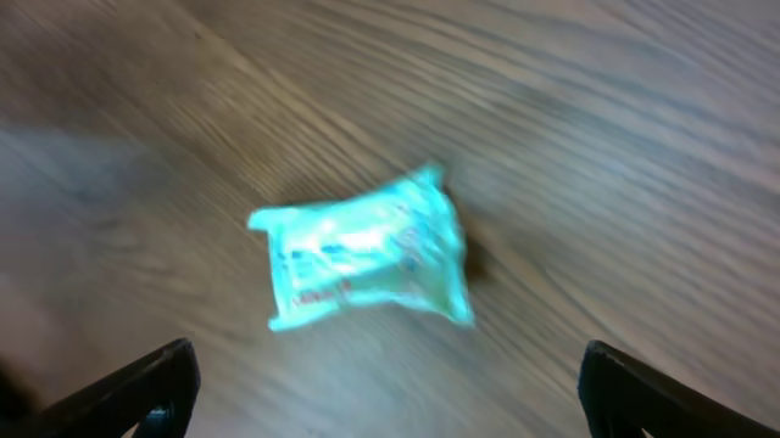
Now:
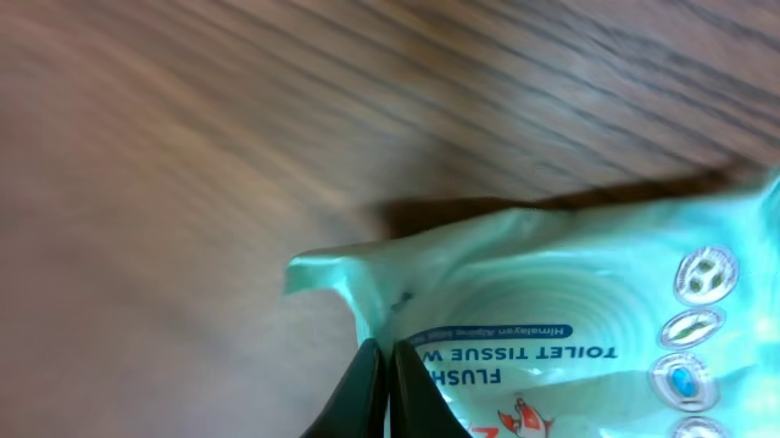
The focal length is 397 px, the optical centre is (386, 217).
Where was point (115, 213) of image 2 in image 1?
[315, 201]
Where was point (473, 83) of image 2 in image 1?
[516, 138]
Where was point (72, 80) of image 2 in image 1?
[308, 132]
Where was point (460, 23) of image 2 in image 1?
[510, 111]
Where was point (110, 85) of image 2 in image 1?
[328, 134]
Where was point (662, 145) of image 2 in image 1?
[613, 170]
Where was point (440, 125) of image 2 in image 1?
[499, 158]
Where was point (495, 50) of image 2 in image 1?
[527, 123]
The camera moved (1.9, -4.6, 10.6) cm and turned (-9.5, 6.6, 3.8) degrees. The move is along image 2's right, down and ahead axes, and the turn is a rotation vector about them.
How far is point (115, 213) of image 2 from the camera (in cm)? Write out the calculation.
Match in image 1: (315, 201)
Lens distortion: small
Without the rotation = (315, 201) rotated by (9.5, -6.6, -3.8) degrees = (261, 139)
Parallax in x = 261 - 115 = 146 px
Pixels from centre = 261 - 386 = -125 px
Depth = (focal length × move right - pixels from centre × move ahead) / parallax = (397 × 1.9 - (-125) × 10.6) / 146 = (754.3 - (-1325)) / 146 = 2079.3 / 146 = 14.2 cm
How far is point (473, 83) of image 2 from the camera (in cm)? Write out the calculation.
Match in image 1: (516, 138)
Lens distortion: small
Without the rotation = (516, 138) rotated by (9.5, -6.6, -3.8) degrees = (464, 63)
Parallax in y = 63 - 83 = -20 px
Pixels from centre = 63 - 217 = -154 px
Depth = (focal length × move down - pixels from centre × move ahead) / parallax = (397 × (-4.6) - (-154) × 10.6) / (-20) = (-1826.2 - (-1632.4)) / (-20) = -193.8 / (-20) = 9.7 cm
